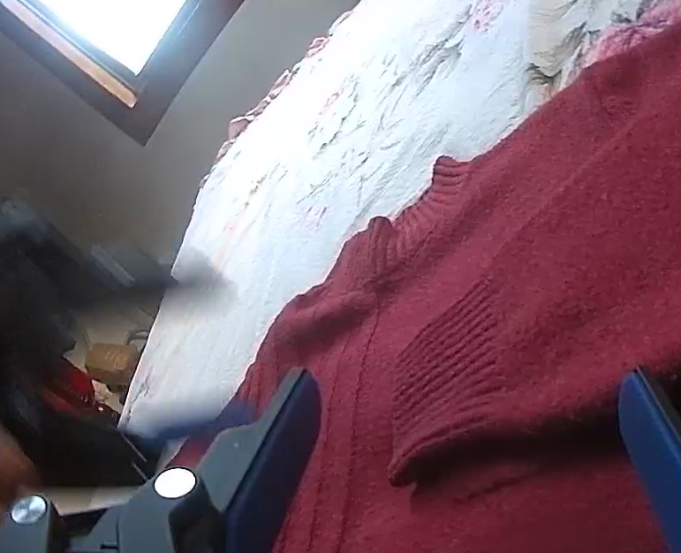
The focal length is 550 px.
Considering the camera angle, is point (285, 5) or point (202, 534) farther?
point (285, 5)

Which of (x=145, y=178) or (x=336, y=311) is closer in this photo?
(x=336, y=311)

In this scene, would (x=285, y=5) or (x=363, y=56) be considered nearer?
(x=363, y=56)

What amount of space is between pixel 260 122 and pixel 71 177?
1643 mm

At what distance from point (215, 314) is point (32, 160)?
2.300 meters

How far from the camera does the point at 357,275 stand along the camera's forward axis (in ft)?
1.257

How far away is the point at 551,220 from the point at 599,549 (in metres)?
0.128

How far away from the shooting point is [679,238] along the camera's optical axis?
0.137m

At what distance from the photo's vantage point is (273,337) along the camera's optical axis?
433 mm

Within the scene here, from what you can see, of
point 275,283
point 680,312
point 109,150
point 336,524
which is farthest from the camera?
point 109,150

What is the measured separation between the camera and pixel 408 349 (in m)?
0.263

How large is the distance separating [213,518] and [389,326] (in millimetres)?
225

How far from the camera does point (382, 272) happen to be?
352mm

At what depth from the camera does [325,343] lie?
36.7cm

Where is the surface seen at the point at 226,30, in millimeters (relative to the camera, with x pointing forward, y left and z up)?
(1948, 486, 934)

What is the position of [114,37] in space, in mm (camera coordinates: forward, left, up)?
(2131, 1071, 1019)

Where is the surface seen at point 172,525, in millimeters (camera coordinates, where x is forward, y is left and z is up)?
(77, 28, -38)

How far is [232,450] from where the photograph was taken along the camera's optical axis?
0.100 m

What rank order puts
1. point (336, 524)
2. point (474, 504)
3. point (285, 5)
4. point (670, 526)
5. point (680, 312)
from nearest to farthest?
point (670, 526) < point (680, 312) < point (474, 504) < point (336, 524) < point (285, 5)

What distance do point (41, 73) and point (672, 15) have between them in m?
2.625

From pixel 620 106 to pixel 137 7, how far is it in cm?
234.8

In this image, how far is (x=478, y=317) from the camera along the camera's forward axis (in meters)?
0.220

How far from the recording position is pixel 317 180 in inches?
28.15
